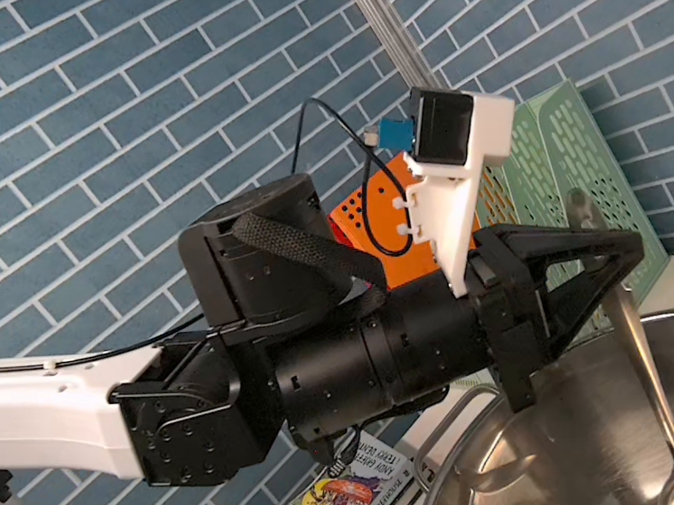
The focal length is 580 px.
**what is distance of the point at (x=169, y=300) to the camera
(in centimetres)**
81cm from the camera.

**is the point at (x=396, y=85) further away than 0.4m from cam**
Yes

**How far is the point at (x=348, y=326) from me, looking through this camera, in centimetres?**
It's 29cm away.

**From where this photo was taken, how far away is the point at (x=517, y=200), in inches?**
Approximately 29in.

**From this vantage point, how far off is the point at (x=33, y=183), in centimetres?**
76cm.

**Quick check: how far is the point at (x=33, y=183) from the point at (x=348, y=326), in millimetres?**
Approximately 614mm.

